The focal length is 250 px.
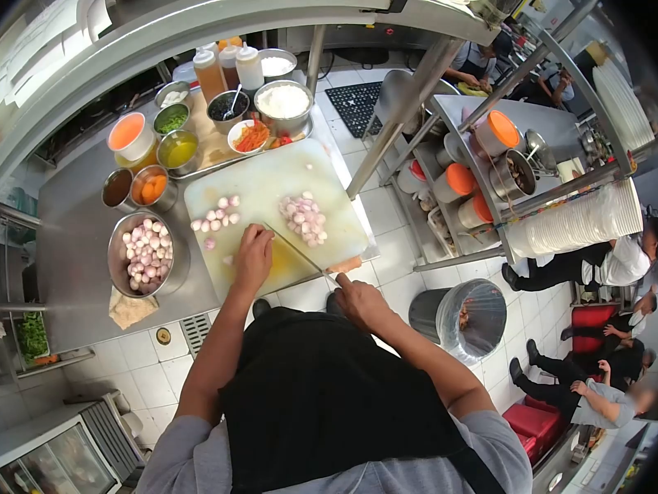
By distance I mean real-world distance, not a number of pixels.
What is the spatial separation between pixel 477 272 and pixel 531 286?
1.964ft

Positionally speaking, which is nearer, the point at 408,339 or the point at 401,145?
the point at 408,339

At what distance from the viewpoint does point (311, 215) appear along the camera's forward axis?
1.914ft

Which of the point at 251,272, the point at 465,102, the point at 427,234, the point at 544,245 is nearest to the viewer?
the point at 251,272

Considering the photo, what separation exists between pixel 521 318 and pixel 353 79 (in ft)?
7.284

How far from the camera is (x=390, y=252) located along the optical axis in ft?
5.135

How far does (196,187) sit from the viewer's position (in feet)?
1.870

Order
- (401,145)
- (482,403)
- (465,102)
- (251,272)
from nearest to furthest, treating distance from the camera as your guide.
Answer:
(482,403), (251,272), (465,102), (401,145)

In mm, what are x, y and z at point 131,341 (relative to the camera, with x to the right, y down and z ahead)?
(-1212, 575, 1118)

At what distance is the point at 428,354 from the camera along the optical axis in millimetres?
398

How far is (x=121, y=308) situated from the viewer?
453 millimetres

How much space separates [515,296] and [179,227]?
206.9 centimetres

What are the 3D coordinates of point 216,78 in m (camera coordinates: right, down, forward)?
(-0.291, -0.463, 0.519)

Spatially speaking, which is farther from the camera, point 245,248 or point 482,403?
point 245,248

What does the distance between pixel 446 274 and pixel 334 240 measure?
46.82 inches

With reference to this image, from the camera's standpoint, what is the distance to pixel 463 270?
154.6cm

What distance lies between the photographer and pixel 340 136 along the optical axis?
5.216ft

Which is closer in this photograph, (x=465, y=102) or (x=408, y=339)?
(x=408, y=339)

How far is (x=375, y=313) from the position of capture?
45.5cm

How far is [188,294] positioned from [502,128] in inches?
41.83

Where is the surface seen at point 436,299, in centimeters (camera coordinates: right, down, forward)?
(56.4, 26.6, 121.8)

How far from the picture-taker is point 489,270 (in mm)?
1565

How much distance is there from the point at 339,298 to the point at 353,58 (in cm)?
188.6
